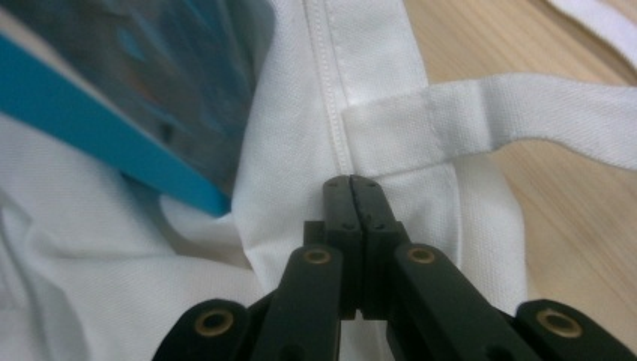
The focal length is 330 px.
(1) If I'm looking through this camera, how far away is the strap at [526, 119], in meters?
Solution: I'd say 0.106 meters.
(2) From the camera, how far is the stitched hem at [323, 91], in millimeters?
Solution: About 127 millimeters from the camera.
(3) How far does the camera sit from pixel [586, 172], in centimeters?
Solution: Around 14.9 centimeters.
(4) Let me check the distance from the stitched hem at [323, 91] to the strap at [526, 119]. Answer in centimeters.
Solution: Close to 7.1 centimeters.
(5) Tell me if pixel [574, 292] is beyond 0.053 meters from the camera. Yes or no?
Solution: Yes.
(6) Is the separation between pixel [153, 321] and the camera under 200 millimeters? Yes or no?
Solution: Yes.
